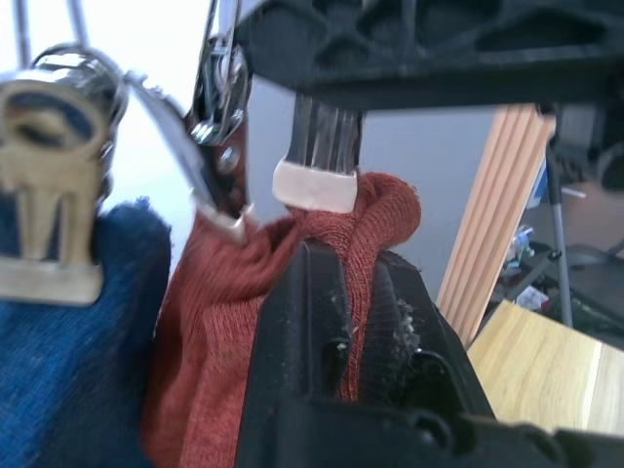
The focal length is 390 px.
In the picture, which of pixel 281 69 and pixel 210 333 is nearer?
pixel 281 69

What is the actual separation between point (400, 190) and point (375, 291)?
1.21 inches

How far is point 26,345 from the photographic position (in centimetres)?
10.1

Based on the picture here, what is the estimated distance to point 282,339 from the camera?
6.3 centimetres

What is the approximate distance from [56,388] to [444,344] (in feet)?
0.330

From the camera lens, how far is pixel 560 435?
50 millimetres

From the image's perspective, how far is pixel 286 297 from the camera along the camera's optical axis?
0.071 m

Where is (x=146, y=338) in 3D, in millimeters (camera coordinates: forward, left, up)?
(121, 54, -33)

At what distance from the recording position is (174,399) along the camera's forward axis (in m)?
0.110

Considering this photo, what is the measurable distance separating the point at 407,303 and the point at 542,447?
0.030 metres

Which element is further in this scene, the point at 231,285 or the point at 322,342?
the point at 231,285

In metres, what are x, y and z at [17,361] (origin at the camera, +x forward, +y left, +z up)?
(0.101, 0.080, -0.034)

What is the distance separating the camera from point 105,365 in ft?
0.333

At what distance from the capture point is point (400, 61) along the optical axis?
6.3cm

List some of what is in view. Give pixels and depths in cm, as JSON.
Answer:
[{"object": "rust-red sock", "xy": [210, 323], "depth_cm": 10.2}]

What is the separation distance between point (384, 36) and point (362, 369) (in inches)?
2.39

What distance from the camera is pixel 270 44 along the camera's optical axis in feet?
0.239

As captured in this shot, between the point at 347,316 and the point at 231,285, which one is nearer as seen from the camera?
the point at 347,316
